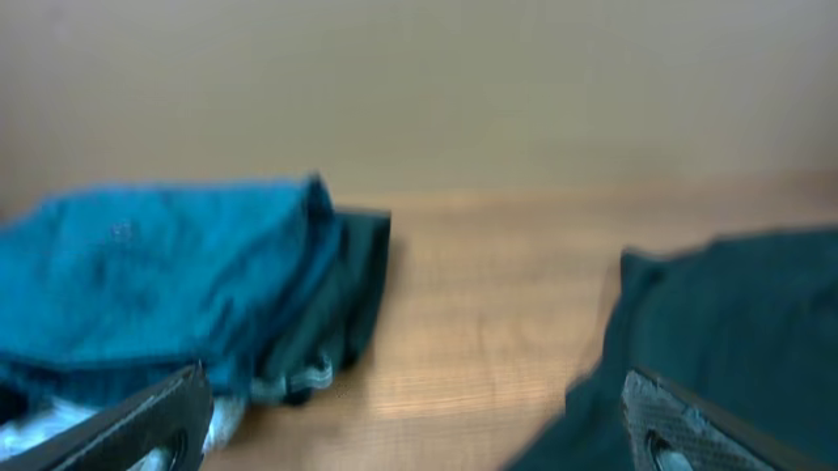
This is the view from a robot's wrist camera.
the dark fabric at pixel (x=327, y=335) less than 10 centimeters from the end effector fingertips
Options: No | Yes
No
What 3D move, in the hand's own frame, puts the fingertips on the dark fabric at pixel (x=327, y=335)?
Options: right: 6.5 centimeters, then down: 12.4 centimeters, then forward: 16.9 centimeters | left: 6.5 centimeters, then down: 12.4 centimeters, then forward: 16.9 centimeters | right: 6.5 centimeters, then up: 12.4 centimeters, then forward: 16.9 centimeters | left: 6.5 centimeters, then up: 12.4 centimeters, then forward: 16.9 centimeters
left: 6.5 centimeters, then down: 12.4 centimeters, then forward: 16.9 centimeters
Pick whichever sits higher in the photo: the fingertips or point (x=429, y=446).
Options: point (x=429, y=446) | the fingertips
the fingertips
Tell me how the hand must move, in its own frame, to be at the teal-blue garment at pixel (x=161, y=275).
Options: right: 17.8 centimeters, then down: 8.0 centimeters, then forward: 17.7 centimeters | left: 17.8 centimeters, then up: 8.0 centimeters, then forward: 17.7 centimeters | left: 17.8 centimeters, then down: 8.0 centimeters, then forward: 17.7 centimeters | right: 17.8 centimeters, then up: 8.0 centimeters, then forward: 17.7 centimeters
left: 17.8 centimeters, then down: 8.0 centimeters, then forward: 17.7 centimeters
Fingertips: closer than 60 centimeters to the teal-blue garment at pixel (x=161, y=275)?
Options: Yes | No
Yes
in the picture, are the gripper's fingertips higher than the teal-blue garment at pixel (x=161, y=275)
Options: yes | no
no
